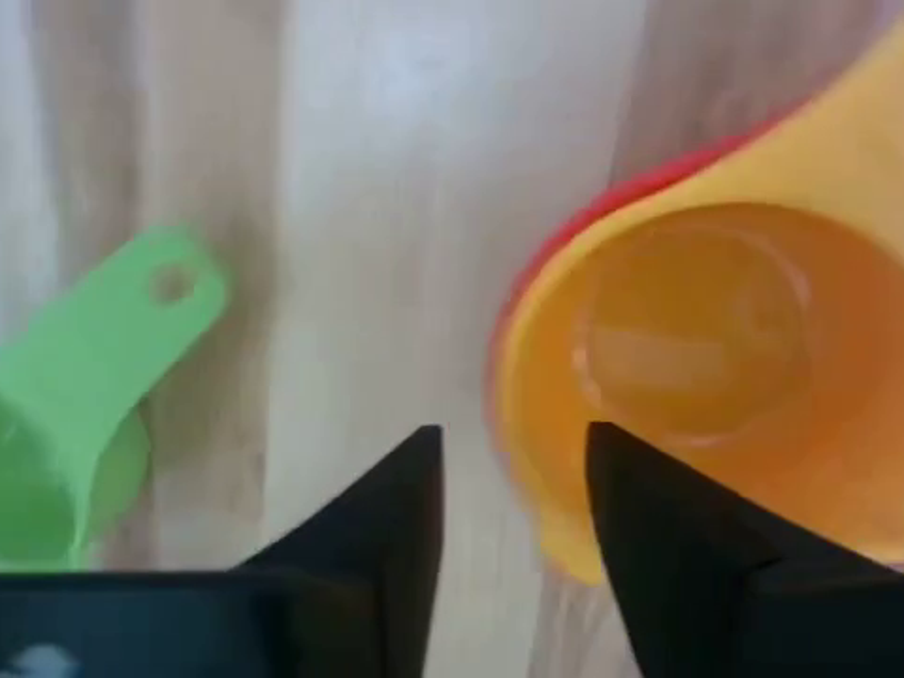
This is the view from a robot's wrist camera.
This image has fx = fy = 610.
If this photo were printed mirror-reversed across a two-page spread, which page would the glossy yellow cup at <771, 317> be on, left or right?
=> left
Which direction, left or right from the camera's perspective, does the green cup at <12, 430> travel if someone pushes it directly toward the glossy yellow cup at <771, 317>?
=> right
With image rows numbered from the top starting at zero, is the row number of the green cup at <12, 430> larger than that of the glossy yellow cup at <771, 317>?
=> yes
